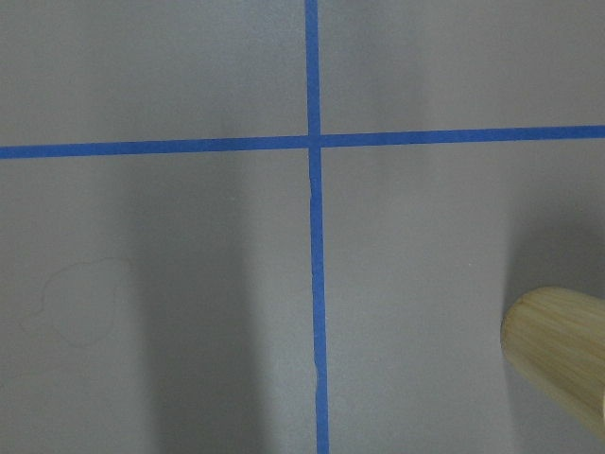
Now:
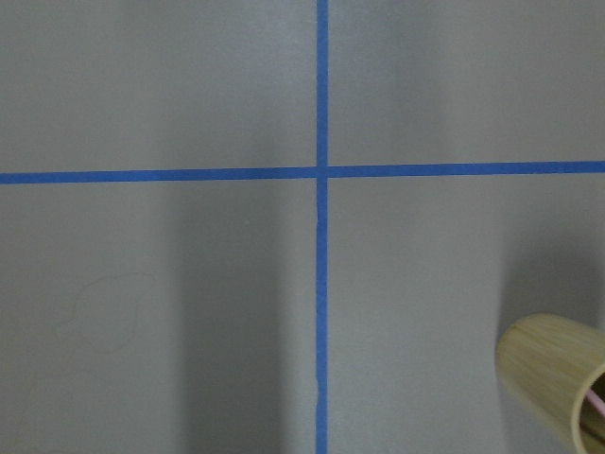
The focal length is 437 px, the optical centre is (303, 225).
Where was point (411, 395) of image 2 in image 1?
[414, 376]
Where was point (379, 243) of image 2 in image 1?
[378, 217]
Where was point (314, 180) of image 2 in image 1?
[306, 150]
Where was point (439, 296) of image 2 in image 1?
[441, 272]
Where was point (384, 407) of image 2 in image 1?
[386, 389]
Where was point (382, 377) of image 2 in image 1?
[383, 359]
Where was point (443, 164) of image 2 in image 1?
[445, 130]
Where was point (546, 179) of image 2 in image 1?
[553, 144]
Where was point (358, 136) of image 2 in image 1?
[353, 101]
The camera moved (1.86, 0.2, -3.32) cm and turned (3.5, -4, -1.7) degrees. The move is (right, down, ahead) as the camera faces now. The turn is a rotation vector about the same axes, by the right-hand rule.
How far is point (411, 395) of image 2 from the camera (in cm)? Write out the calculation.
Same point in image 1: (414, 376)
Lens distortion: small
Without the rotation = (414, 376) rotated by (-3.5, 4, 1.7) degrees = (445, 414)
Disparity in x = 445 - 411 = 34 px
Pixels from centre = 445 - 303 = 142 px
Depth = (focal length * move right - pixels from centre * move ahead) / disparity = (437 * 1.86 - 142 * (-3.32)) / 34 = (812.82 - (-471.44)) / 34 = 1284.26 / 34 = 37.8 cm
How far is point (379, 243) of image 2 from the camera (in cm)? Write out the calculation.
Same point in image 1: (378, 217)
Lens distortion: small
Without the rotation = (378, 217) rotated by (-3.5, 4, 1.7) degrees = (410, 247)
Disparity in x = 410 - 379 = 31 px
Pixels from centre = 410 - 303 = 107 px
Depth = (focal length * move right - pixels from centre * move ahead) / disparity = (437 * 1.86 - 107 * (-3.32)) / 31 = (812.82 - (-355.24)) / 31 = 1168.06 / 31 = 37.7 cm
